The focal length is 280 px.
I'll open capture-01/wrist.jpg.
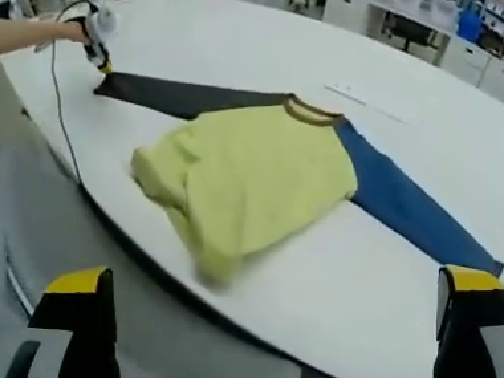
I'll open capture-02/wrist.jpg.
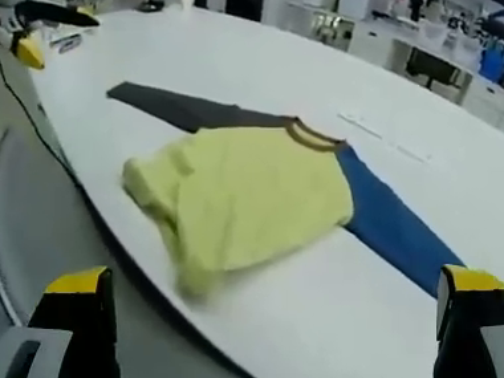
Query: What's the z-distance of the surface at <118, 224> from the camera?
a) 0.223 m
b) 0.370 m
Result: b
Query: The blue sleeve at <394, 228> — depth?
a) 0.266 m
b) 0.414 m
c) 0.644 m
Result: b
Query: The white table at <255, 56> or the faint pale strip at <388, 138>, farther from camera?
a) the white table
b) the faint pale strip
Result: a
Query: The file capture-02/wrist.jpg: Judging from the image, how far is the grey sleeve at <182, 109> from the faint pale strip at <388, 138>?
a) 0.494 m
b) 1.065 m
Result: a
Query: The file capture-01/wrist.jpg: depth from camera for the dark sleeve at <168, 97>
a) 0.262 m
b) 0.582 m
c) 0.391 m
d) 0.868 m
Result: b
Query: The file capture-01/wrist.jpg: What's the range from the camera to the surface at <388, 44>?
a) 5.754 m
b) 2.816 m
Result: b
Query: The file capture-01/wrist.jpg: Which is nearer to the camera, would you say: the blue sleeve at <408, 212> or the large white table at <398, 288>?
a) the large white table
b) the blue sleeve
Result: a
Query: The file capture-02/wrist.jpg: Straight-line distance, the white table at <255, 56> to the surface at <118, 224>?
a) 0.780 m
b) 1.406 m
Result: a
